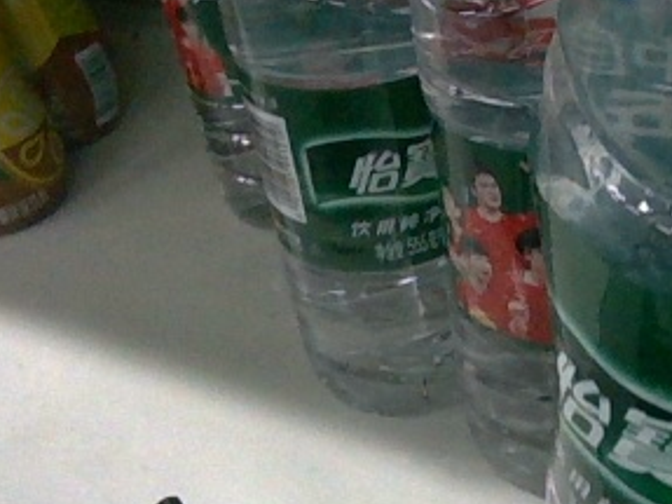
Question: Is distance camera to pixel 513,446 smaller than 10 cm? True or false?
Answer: false

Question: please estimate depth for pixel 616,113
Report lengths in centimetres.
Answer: Somewhere near 9.1 cm.

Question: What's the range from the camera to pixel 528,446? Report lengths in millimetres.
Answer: Its depth is about 244 mm.

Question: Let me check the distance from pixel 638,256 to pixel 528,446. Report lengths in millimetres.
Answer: I'd say 164 mm.

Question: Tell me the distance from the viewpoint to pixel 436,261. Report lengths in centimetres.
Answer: Roughly 25.2 cm from the viewpoint.

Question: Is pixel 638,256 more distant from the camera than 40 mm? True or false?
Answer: true

